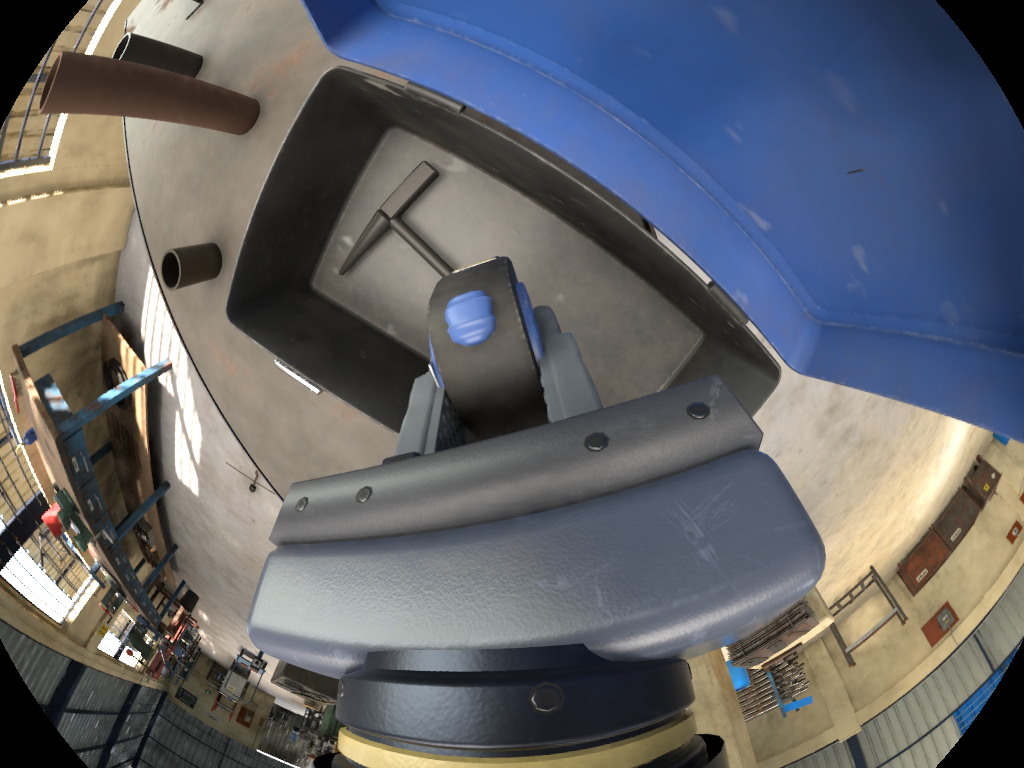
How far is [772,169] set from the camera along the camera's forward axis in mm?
117

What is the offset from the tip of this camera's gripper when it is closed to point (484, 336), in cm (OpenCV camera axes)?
(-0.2, 0.6, -5.0)

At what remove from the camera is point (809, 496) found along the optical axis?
147.2 cm

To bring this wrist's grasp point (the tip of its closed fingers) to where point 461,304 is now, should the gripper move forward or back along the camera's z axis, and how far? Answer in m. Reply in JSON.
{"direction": "back", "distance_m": 0.048}

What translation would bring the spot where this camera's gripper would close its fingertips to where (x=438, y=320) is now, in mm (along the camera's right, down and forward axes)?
(-18, -1, -44)

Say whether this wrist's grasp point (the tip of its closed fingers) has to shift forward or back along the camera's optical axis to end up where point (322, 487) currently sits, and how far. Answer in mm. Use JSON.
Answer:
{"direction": "back", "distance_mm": 81}

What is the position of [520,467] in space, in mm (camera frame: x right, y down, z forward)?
(2, 15, 62)

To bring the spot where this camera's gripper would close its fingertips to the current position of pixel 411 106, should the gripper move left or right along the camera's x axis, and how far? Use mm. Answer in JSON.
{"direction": "left", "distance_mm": 60}

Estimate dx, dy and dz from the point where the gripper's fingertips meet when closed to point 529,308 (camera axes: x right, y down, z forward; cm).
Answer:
(1.2, -0.6, -3.9)

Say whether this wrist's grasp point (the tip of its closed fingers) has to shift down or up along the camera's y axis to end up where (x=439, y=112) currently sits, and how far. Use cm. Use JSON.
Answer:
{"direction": "up", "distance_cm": 14.5}

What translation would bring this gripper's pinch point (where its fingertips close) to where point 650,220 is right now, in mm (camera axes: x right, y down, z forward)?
(85, -72, 14)

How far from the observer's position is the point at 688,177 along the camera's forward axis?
16.6cm

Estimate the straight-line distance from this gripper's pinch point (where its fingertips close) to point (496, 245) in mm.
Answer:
175

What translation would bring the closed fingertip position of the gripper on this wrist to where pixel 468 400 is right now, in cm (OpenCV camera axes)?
(-0.8, 2.6, -4.1)

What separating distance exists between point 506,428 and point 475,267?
0.064m

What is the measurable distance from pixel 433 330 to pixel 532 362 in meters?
0.034

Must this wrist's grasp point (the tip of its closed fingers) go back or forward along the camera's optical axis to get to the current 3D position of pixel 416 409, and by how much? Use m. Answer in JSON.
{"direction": "back", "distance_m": 0.043}

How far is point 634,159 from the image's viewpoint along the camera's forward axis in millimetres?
161

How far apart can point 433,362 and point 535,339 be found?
36 millimetres

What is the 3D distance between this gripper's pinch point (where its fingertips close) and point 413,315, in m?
0.196
